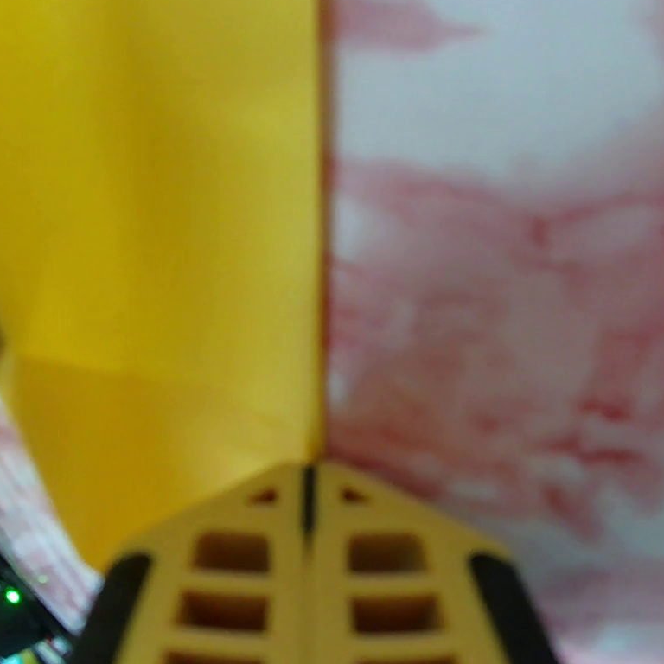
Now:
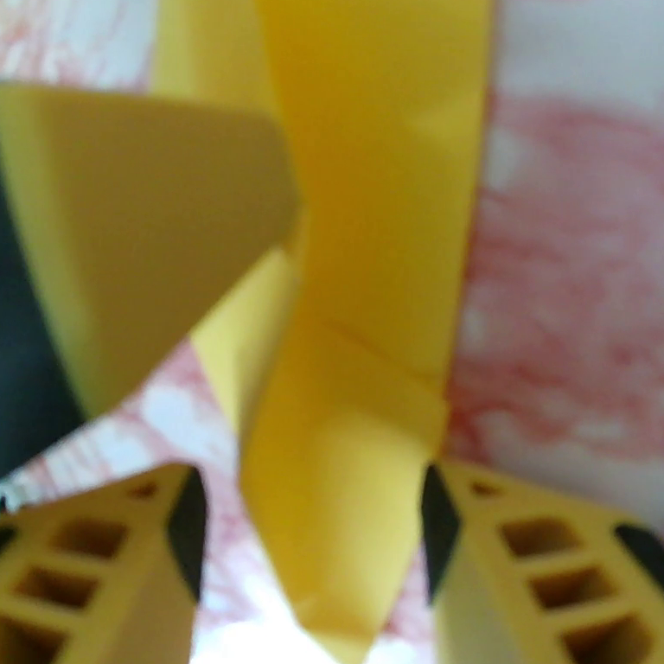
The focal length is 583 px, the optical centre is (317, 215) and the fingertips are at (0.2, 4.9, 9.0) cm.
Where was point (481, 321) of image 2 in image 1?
[343, 386]
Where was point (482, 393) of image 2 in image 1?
[354, 453]
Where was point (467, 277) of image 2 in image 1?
[324, 344]
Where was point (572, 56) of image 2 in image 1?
[415, 118]
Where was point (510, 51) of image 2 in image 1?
[347, 113]
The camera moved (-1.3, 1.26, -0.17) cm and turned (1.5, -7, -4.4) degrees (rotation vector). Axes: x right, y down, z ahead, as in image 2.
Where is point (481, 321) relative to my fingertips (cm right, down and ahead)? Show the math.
Same point in image 1: (343, 386)
Lens distortion: small
Without the rotation = (343, 386) rotated by (-1.5, 7, 4.4) degrees = (401, 409)
Shift in y = 409 - 321 = 88 px
Pixels from centre = 409 - 215 = 194 px
Depth = (focal length × move down - pixels from centre × move ahead) / shift = (583 × 1.26 - 194 × (-0.17)) / 88 = (734.58 - (-32.98)) / 88 = 767.56 / 88 = 8.7 cm
Right of the camera ≈ 2.6 cm
Down from the camera ≈ 1.7 cm
From the fingertips = (right, down, depth) - fingertips = (2.6, 1.7, 8.7) - (0.2, 4.9, 9.0) = (2.4, -3.2, -0.3) cm
Would closing now pinch that exact spot? no
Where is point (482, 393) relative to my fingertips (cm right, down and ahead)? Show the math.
Same point in image 1: (354, 453)
Lens distortion: small
Without the rotation = (354, 453) rotated by (-1.5, 7, 4.4) degrees = (408, 479)
Shift in y = 479 - 393 = 86 px
Pixels from centre = 479 - 215 = 264 px
Depth = (focal length × move down - pixels from centre × move ahead) / shift = (583 × 1.26 - 264 × (-0.17)) / 86 = (734.58 - (-44.88)) / 86 = 779.46 / 86 = 9.1 cm
Right of the camera ≈ 2.8 cm
Down from the camera ≈ 3.0 cm
From the fingertips = (right, down, depth) - fingertips = (2.8, 3.0, 9.1) - (0.2, 4.9, 9.0) = (2.6, -1.9, 0.1) cm
Would closing now pinch that exact spot? maybe
